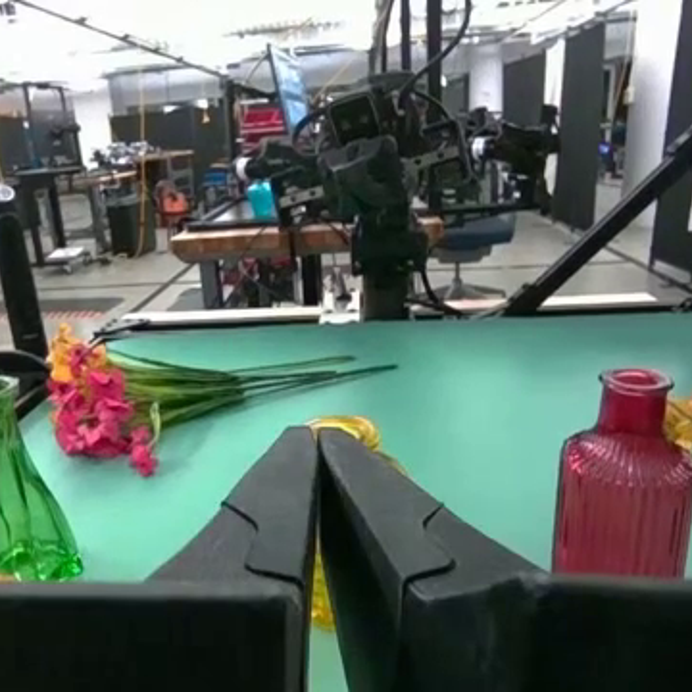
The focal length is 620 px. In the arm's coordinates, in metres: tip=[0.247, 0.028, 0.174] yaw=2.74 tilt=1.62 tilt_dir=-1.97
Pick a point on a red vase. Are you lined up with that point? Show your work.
Red vase: at (625, 469)
Where the gripper would land, going straight down: below the image
Offset right in the image ≈ 0.146 m
Offset up in the image ≈ 0.157 m
Image right, in the arm's axes = (cos(yaw), sin(yaw)) = (cos(2.74), sin(2.74)) = (-0.920, 0.391)
Image up, in the arm's axes = (-sin(yaw), cos(yaw)) = (-0.391, -0.920)
Move = offset right × image right + offset up × image up = 0.146 × (-0.920, 0.391) + 0.157 × (-0.391, -0.920) = (-0.196, -0.087) m
Target = tip + move = (0.247, 0.028) + (-0.196, -0.087) = (0.051, -0.059) m
Distance to move = √((-0.196)² + (-0.087)²) = 0.214 m
Lined up (within 0.02 m)? 0.214 ≥ 0.02, so no
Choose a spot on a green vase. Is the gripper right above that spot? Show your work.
Green vase: at (22, 541)
Where the gripper would land, going straight down: below the image
Offset right in the image ≈ -0.173 m
Offset up in the image ≈ 0.223 m
Image right, in the arm's axes = (cos(yaw), sin(yaw)) = (cos(2.74), sin(2.74)) = (-0.920, 0.391)
Image up, in the arm's axes = (-sin(yaw), cos(yaw)) = (-0.391, -0.920)
Move = offset right × image right + offset up × image up = -0.173 × (-0.920, 0.391) + 0.223 × (-0.391, -0.920) = (0.072, -0.273) m
Target = tip + move = (0.247, 0.028) + (0.072, -0.273) = (0.319, -0.245) m
Distance to move = √(0.072² + (-0.273)²) = 0.282 m
Lined up (within 0.02 m)? 0.282 ≥ 0.02, so no
